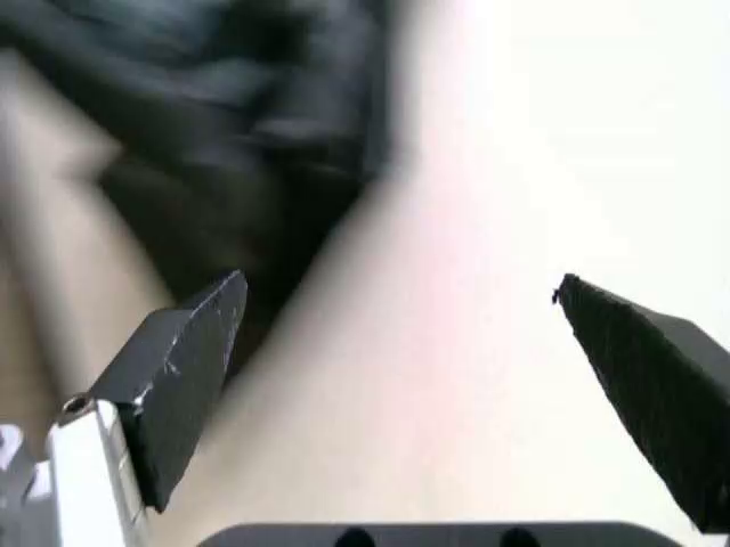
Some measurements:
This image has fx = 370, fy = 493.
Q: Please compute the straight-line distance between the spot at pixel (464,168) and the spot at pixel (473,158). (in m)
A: 0.009
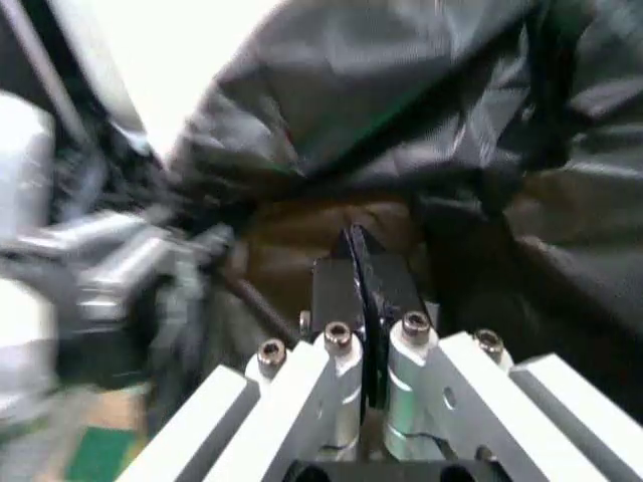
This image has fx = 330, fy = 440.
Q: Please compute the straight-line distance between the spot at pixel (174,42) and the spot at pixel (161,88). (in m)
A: 0.087
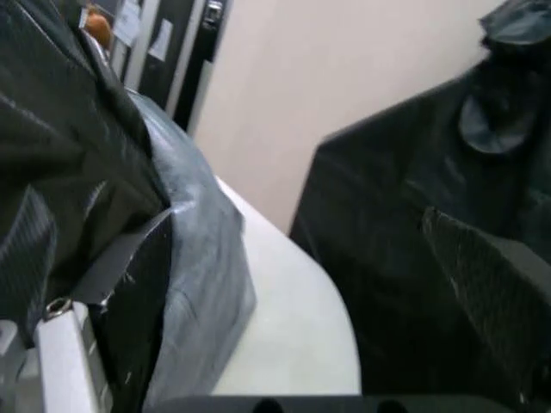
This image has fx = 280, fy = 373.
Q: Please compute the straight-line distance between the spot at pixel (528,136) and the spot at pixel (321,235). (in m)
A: 0.200
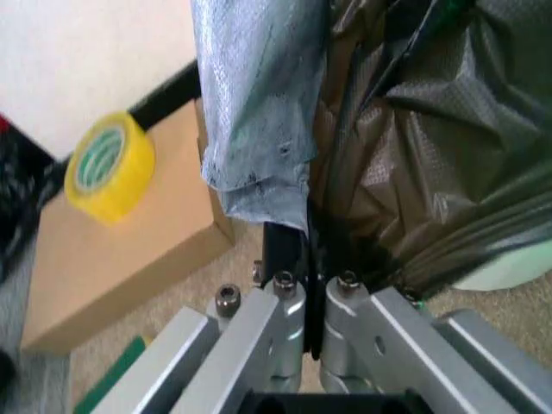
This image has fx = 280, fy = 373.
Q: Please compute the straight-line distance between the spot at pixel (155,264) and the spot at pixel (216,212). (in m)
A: 0.091
